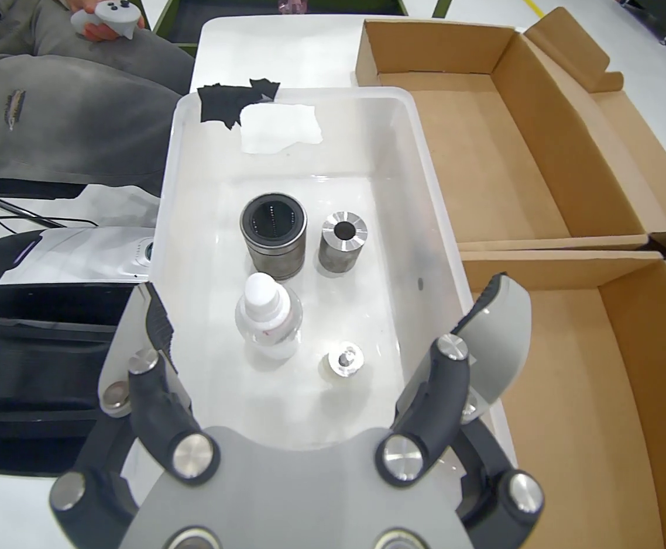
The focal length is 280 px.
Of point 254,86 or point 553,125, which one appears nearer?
point 254,86

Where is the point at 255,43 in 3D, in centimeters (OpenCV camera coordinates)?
(-11.8, -35.3, 39.7)

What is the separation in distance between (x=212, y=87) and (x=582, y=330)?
403mm

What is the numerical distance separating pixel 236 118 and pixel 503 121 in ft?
1.144

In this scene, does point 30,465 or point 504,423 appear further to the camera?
point 30,465

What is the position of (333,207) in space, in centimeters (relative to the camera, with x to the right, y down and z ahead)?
(-0.1, -7.2, 30.3)

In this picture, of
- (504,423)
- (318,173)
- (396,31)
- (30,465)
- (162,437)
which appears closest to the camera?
(162,437)

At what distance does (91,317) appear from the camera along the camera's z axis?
55.1cm

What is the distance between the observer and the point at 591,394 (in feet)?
0.837

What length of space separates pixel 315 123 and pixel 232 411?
10.30 inches

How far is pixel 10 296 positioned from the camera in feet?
1.462

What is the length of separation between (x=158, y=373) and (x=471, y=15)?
251.6 cm

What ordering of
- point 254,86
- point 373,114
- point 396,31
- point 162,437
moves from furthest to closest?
point 396,31
point 373,114
point 254,86
point 162,437

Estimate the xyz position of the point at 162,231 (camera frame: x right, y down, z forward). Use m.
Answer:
(-0.109, -0.027, 0.169)

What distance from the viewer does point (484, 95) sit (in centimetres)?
38.8

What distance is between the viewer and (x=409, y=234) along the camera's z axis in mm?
237

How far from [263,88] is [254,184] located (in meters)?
0.105

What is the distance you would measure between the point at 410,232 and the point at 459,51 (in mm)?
323

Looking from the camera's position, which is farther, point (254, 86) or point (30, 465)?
point (30, 465)

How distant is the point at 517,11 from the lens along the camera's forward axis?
1.796 metres

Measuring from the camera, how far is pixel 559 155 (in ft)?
1.049

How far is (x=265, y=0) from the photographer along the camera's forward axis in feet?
2.432

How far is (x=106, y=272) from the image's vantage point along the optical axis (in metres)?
0.471
